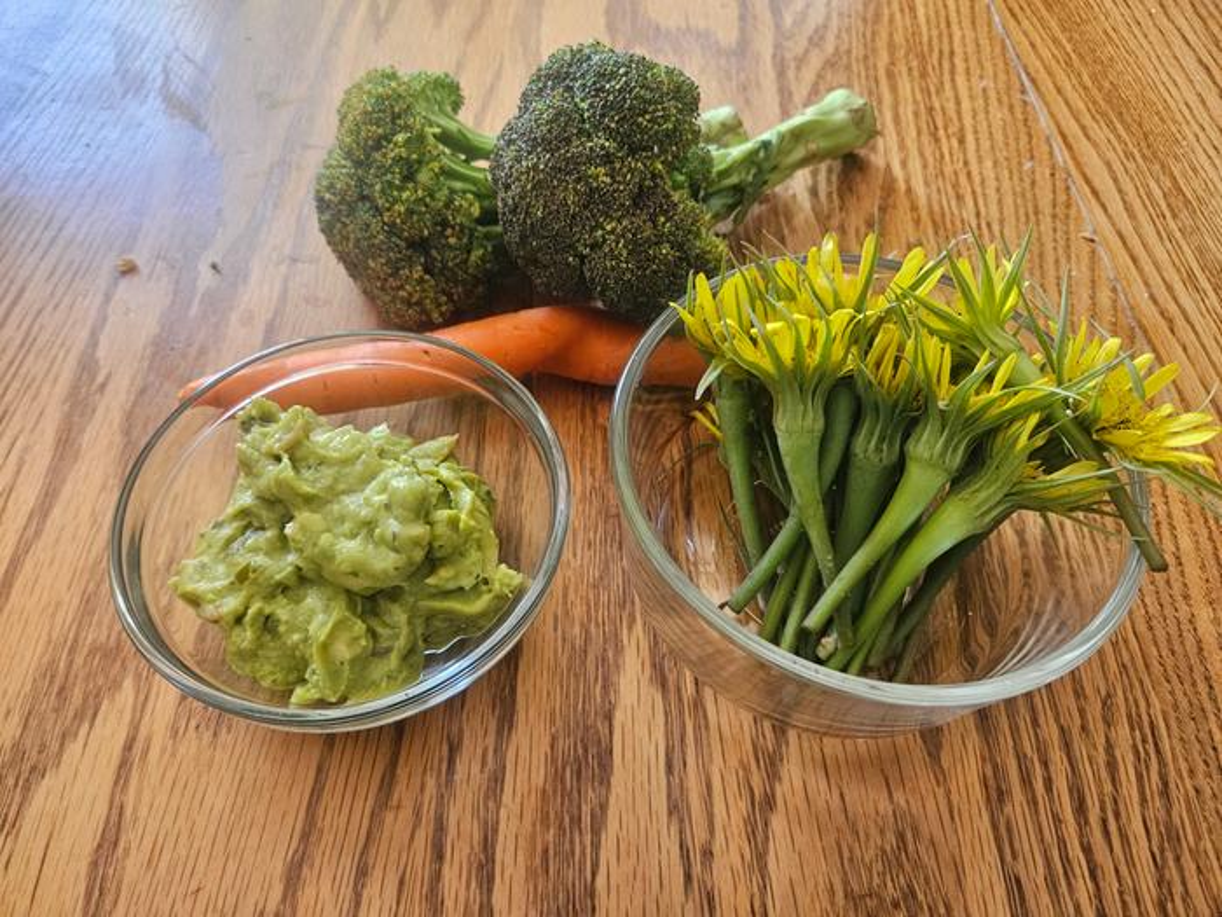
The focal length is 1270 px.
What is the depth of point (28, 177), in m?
0.448
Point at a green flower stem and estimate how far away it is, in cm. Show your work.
Pixel: (1100, 458)
Opposite edges: (1015, 341), (1165, 570)
Span in the image = √((1165 - 1015)² + (570 - 341)²) = 274 px
Physical span ≈ 6.4 cm
Distance from the camera = focal length × physical span / span in the image = 1270 × 6.4 / 274 = 29.7 cm
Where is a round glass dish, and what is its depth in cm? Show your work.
Pixel: (966, 629)
Opposite edges: (625, 519), (1086, 655)
Span in the image = √((1086 - 625)² + (655 - 519)²) = 481 px
Physical span ≈ 12.2 cm
Distance from the camera = focal length × physical span / span in the image = 1270 × 12.2 / 481 = 32.2 cm
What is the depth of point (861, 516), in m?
0.316
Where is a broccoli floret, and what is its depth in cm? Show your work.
Pixel: (639, 175)
Opposite edges: (500, 203), (873, 126)
Span in the image = √((873 - 500)² + (203 - 126)²) = 381 px
Physical span ≈ 11.3 cm
Distance from the camera = focal length × physical span / span in the image = 1270 × 11.3 / 381 = 37.7 cm
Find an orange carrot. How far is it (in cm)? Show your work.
Pixel: (487, 337)
Opposite edges: (178, 395), (686, 343)
Span in the image = √((686 - 178)² + (395 - 343)²) = 511 px
Physical span ≈ 15.2 cm
Distance from the camera = focal length × physical span / span in the image = 1270 × 15.2 / 511 = 37.8 cm
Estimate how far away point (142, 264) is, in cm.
42.6
